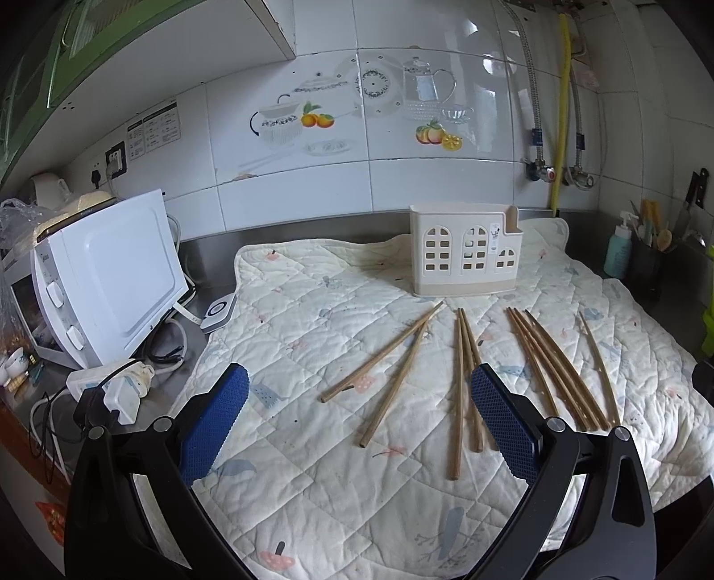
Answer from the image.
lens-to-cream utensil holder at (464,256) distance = 41.3 centimeters
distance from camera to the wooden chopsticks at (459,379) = 27.9 centimeters
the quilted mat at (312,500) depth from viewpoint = 17.3 centimeters
